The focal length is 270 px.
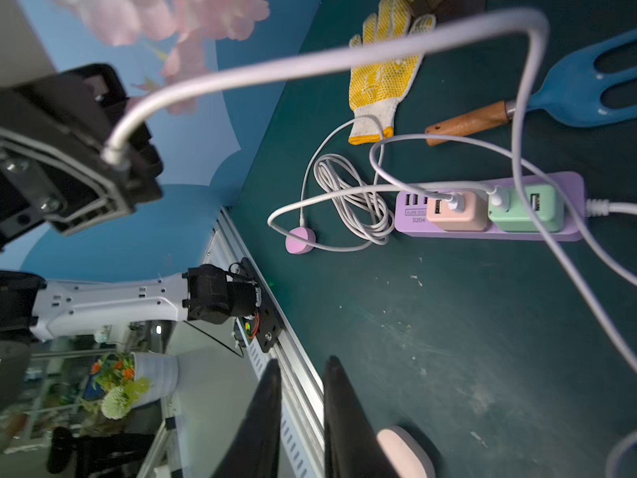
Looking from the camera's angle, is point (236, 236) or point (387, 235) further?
point (236, 236)

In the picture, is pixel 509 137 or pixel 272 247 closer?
pixel 509 137

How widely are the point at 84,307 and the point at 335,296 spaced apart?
1.189 feet

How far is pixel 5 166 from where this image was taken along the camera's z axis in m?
0.106

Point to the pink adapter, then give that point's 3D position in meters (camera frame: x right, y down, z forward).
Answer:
(456, 211), at (0.117, -0.022, 0.238)

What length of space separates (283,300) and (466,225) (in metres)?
0.349

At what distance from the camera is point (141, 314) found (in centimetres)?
40.4

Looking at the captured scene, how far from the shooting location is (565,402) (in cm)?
23.7

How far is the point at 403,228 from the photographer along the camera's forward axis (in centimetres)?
32.5

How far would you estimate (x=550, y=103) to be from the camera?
25.8cm

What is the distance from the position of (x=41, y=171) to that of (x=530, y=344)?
0.361m

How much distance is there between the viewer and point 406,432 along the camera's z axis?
319 millimetres

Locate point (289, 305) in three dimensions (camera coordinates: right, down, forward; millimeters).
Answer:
(-56, 113, 498)

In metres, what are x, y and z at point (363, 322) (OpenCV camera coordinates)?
(0.060, 0.105, 0.380)

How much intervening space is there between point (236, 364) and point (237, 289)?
0.181 m

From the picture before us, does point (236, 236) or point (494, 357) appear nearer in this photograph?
point (494, 357)

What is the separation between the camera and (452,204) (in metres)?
0.237

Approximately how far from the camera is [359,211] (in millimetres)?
410
